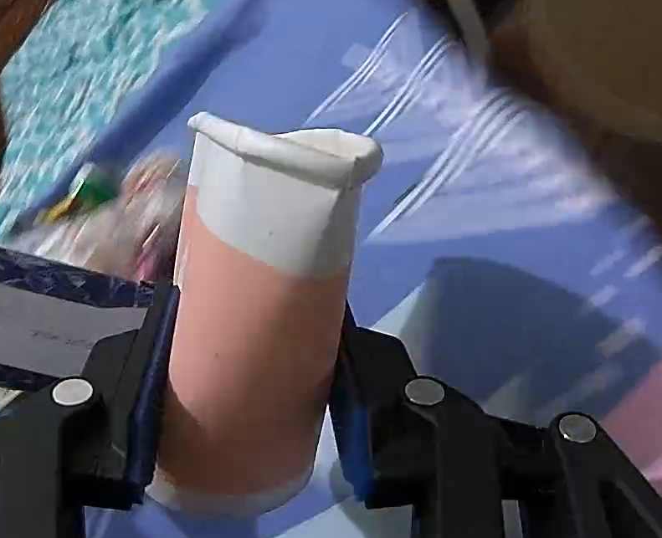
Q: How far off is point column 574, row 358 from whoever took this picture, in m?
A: 0.132 m
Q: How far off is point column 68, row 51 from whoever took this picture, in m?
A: 1.564 m
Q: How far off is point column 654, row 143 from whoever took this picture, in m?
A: 0.168 m
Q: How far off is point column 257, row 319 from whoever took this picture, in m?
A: 0.081 m
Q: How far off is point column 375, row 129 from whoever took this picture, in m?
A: 0.251 m
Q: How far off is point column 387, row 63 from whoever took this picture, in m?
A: 0.276 m
